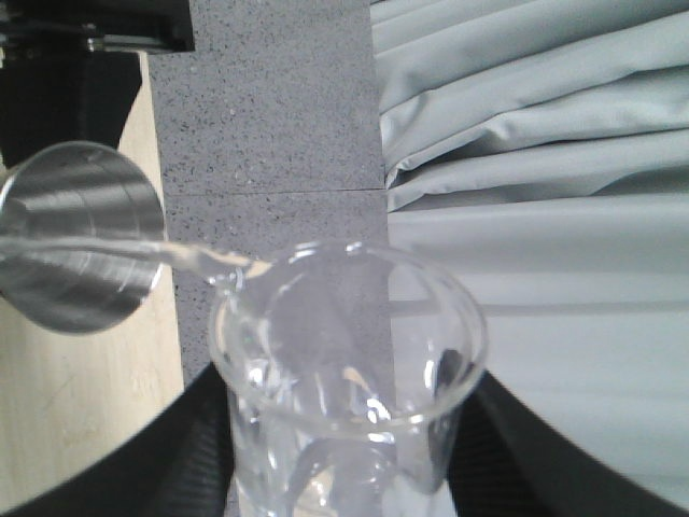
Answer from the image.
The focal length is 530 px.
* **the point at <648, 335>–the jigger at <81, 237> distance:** 527 mm.
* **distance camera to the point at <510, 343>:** 572 mm.
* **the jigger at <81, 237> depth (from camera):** 140 mm.
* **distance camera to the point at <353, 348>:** 115 mm.
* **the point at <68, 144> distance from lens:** 127 mm.
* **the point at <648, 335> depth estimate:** 514 mm.
